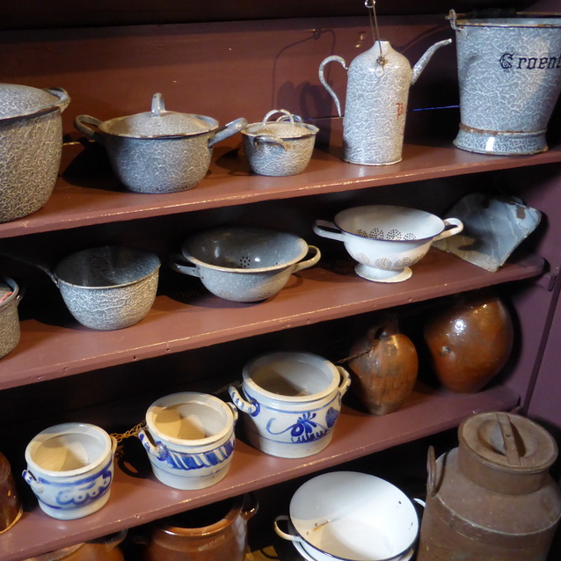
Camera-wise, the small enamel pot with lid at (157,147) or the copper colored vessel at (487,528), which is closer? Use a full sentence. -> When the small enamel pot with lid at (157,147) and the copper colored vessel at (487,528) are compared by distance to the camera, the closer is the small enamel pot with lid.
Estimate the camera's range to the white porcelain footed colander. (in metres) Use a full sentence. -> The image puts the white porcelain footed colander at a depth of 2.1 meters.
Which is farther from the spot the photo was taken from, the spot at (447,404) or the spot at (512,119)? Use a full sentence. -> From the camera's viewpoint, the farther of the spot at (447,404) and the spot at (512,119) is the spot at (447,404).
camera to the spot at (363,387) distance pls
(in metres) Use a full sentence. -> From where the picture was taken, the spot at (363,387) is about 2.2 meters away.
need distance the small enamel pot with lid at (157,147) to the white porcelain footed colander at (387,237)
(in metres) Use a full sentence. -> The real-world distance between the small enamel pot with lid at (157,147) and the white porcelain footed colander at (387,237) is approximately 0.7 meters.
Less than 0.8 meters between the lens and the spot at (181,163)? -> No.
Find the distance between the copper colored vessel at (487,528) and the spot at (181,163). (in metres) Use a full sentence. -> The Euclidean distance from the copper colored vessel at (487,528) to the spot at (181,163) measures 1.0 meters.
What distance is there between the spot at (363,387) and the spot at (512,119) (metres)? Use a full sentence. -> The estimated distance from the spot at (512,119) to the spot at (363,387) is 0.7 meters.
